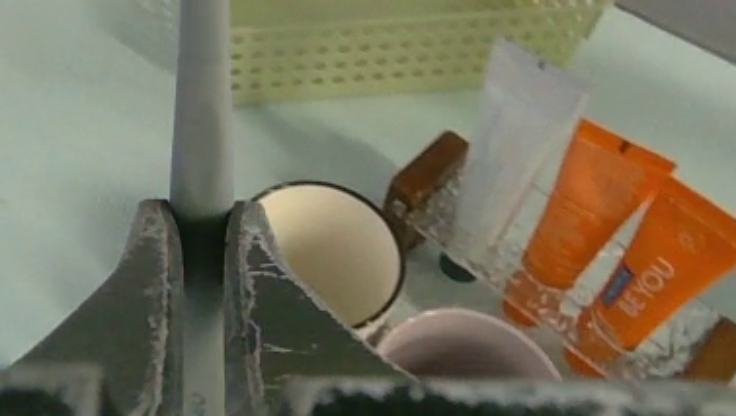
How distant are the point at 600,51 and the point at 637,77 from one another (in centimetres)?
3.5

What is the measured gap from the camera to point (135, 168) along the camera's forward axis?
0.555 meters

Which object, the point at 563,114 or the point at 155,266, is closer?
the point at 155,266

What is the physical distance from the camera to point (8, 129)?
1.829 ft

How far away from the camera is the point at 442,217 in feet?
1.628

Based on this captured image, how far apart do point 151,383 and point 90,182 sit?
0.497 metres

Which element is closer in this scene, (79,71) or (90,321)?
(90,321)

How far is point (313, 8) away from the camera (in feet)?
2.222

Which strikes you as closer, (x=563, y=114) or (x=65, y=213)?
(x=563, y=114)

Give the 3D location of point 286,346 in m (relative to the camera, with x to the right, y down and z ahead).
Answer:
(-0.008, 0.014, 0.084)

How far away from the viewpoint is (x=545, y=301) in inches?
18.82

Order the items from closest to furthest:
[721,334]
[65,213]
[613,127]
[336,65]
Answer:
1. [721,334]
2. [65,213]
3. [336,65]
4. [613,127]

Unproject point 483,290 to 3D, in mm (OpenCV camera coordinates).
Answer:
(66, 48, 533)

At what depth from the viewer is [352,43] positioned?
56.4cm

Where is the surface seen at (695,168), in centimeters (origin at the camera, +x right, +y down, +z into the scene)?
(22.7, -3.0, 63.9)

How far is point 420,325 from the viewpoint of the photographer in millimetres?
422

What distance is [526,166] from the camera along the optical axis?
0.438m

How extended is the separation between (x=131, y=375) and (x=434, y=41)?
52.6cm

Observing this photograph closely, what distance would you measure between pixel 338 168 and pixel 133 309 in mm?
491

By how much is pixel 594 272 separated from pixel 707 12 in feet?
1.357

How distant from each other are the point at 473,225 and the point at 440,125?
15.3 centimetres

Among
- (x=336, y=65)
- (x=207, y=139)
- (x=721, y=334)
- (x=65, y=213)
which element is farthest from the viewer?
(x=336, y=65)

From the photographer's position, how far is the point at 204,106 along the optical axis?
128mm
